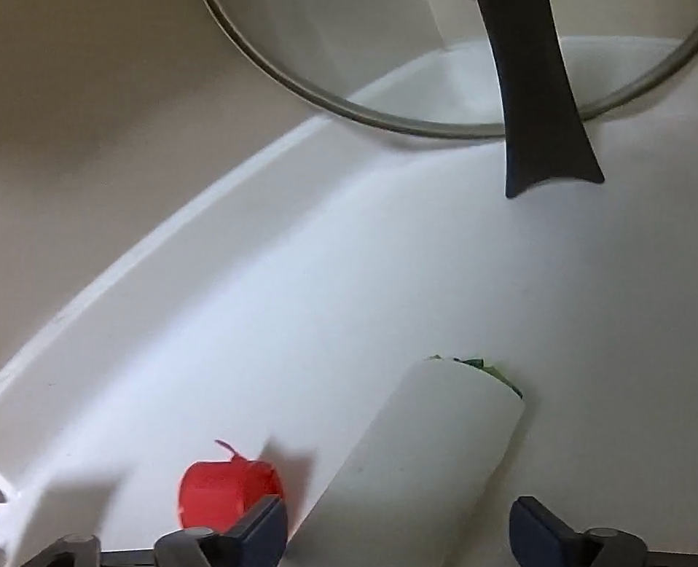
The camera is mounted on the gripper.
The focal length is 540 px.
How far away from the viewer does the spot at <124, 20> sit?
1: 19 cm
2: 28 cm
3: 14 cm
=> 2: 28 cm
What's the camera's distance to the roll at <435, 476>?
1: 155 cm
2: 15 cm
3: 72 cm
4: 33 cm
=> 2: 15 cm
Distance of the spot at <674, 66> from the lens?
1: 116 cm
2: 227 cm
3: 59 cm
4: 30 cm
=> 4: 30 cm
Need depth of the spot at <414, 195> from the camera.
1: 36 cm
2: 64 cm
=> 1: 36 cm
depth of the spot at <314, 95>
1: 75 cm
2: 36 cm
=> 2: 36 cm
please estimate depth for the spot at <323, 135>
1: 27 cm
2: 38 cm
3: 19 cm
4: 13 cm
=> 2: 38 cm
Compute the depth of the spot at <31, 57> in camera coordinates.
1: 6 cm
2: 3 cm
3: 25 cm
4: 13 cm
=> 3: 25 cm
